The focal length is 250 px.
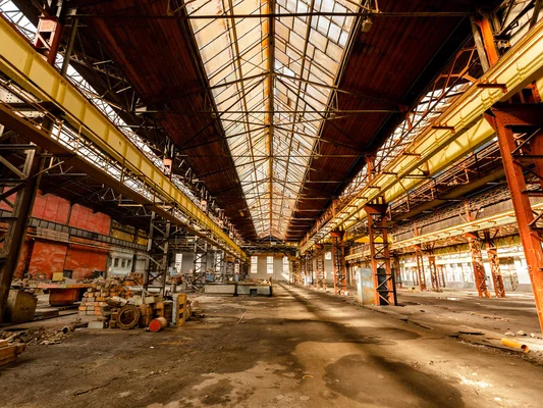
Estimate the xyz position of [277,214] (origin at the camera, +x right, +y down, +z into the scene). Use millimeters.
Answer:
(775, 1371, 32045)

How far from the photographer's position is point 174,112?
426 inches

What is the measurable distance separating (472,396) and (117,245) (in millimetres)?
38699

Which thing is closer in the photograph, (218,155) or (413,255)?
(218,155)

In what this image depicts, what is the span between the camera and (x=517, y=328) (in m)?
8.55

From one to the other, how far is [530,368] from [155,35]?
507 inches

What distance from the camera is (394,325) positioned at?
8.97 metres

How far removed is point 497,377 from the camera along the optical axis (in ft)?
14.5

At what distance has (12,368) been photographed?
460 centimetres

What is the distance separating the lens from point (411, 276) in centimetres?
4205

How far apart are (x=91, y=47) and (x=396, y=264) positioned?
149 ft

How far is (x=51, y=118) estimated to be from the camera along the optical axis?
5.83 meters

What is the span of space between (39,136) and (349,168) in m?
15.6

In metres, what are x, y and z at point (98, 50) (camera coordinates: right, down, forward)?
(-6.53, -5.77, 9.36)

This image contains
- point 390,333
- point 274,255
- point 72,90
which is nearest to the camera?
point 72,90

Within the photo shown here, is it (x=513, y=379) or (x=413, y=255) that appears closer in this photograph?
(x=513, y=379)

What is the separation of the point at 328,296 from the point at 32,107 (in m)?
21.3

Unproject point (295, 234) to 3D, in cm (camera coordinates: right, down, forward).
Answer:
(382, 470, 3928)

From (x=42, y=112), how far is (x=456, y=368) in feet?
33.8

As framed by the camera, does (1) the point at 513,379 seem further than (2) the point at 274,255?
No

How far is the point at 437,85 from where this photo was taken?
416 inches

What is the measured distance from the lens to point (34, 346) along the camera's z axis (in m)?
6.04

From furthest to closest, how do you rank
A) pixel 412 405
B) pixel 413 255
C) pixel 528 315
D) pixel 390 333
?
pixel 413 255, pixel 528 315, pixel 390 333, pixel 412 405
